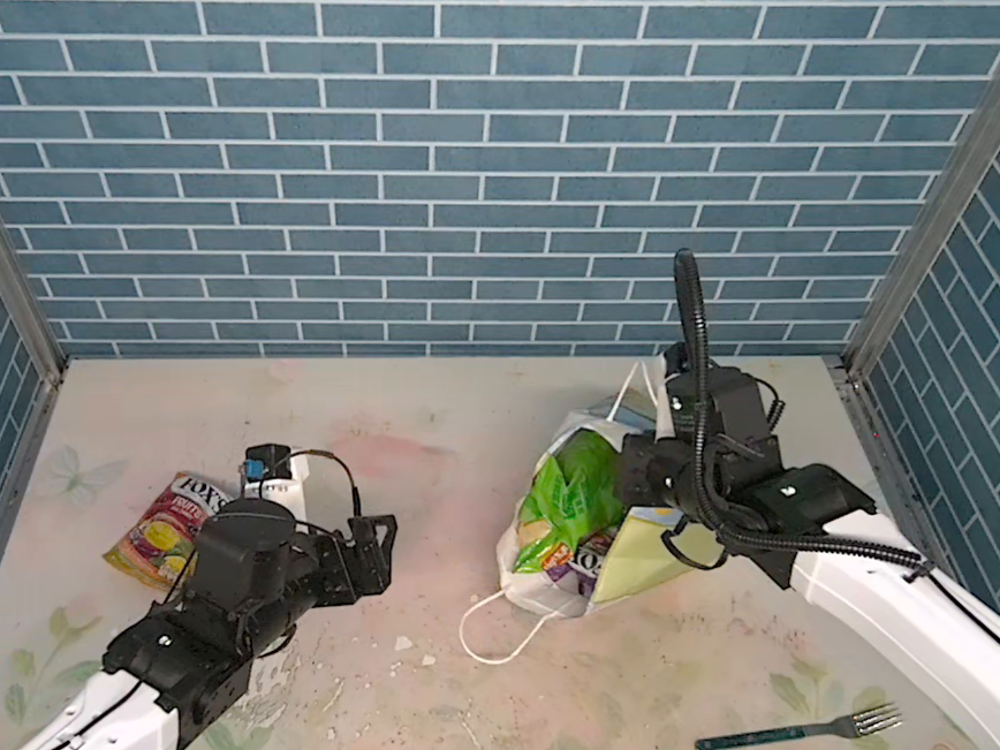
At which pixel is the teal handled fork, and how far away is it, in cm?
(862, 722), 88.1 cm
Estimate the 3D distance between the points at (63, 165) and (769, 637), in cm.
100.9
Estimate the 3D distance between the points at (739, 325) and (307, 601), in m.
0.827
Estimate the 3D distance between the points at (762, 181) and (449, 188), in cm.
39.2
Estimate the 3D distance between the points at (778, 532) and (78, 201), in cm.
92.9
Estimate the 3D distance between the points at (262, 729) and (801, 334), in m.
0.936
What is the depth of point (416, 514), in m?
1.078
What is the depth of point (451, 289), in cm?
118.5
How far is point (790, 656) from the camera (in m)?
0.950
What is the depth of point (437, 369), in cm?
125.1
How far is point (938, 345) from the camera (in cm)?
110.6
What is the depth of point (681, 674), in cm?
93.7
